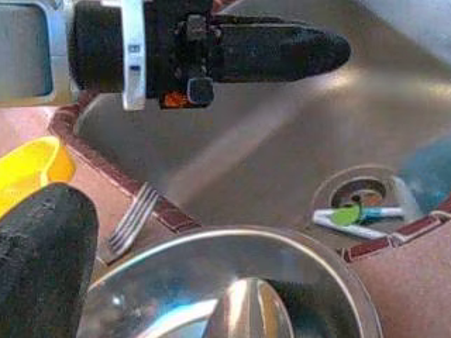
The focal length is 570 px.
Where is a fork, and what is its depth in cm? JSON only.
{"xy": [117, 244], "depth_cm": 30.5}
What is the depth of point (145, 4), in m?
0.264
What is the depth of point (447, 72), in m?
0.521
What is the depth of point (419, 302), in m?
0.198
